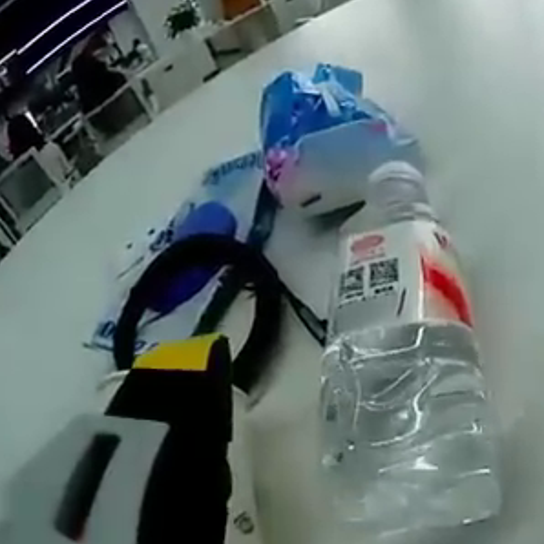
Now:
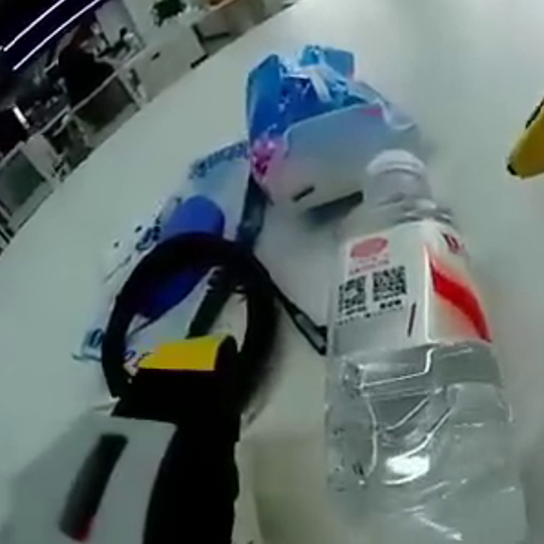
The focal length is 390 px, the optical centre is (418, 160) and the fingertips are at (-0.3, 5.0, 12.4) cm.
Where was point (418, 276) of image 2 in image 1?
[409, 266]
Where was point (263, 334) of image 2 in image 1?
[269, 327]
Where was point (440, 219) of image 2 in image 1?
[432, 220]
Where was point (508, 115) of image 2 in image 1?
[509, 135]
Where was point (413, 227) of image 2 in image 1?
[407, 225]
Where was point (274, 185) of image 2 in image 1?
[285, 191]
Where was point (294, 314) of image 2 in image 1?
[299, 309]
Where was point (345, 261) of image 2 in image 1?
[347, 255]
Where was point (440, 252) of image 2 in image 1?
[431, 248]
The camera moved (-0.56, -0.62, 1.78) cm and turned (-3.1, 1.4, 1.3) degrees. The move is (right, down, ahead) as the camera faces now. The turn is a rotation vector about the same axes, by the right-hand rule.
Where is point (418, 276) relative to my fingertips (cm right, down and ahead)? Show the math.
Match in image 1: (409, 266)
Lens distortion: small
Corrected for the turn = (409, 266) rotated by (3.1, -1.4, -1.3) degrees = (402, 244)
Parallax in y = 244 - 276 = -32 px
Pixels from centre = 244 - 160 = 84 px
Depth = (focal length · move down - pixels from centre · move ahead) / parallax = (390 · (-0.62) - 84 · 1.78) / (-32) = (-241.8 - 149.52) / (-32) = -391.32 / (-32) = 12.2 cm
Right of the camera = (x - centre x) · depth / focal length = (418 - 418) · 12.2 / 390 = 0.0 cm
Down from the camera = (y - centre y) · depth / focal length = (276 - 160) · 12.2 / 390 = 3.6 cm
Offset = (right, down, depth) - fingertips = (0.0, 3.6, 12.2) - (-0.3, 5.0, 12.4) = (0.3, -1.4, -0.2) cm
Between the fingers? maybe
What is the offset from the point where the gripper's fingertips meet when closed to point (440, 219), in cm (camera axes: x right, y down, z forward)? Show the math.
Match in image 1: (432, 220)
Lens distortion: small
Corrected for the turn = (432, 220) rotated by (3.1, -1.4, -1.3) degrees = (424, 198)
Parallax in y = 198 - 219 = -21 px
Pixels from centre = 198 - 160 = 38 px
Depth = (focal length · move down - pixels from centre · move ahead) / parallax = (390 · (-0.62) - 38 · 1.78) / (-21) = (-241.8 - 67.64) / (-21) = -309.44 / (-21) = 14.7 cm
Right of the camera = (x - centre x) · depth / focal length = (440 - 418) · 14.7 / 390 = 0.8 cm
Down from the camera = (y - centre y) · depth / focal length = (219 - 160) · 14.7 / 390 = 2.2 cm
Offset = (right, down, depth) - fingertips = (0.8, 2.2, 14.7) - (-0.3, 5.0, 12.4) = (1.1, -2.8, 2.3) cm
Between the fingers? no
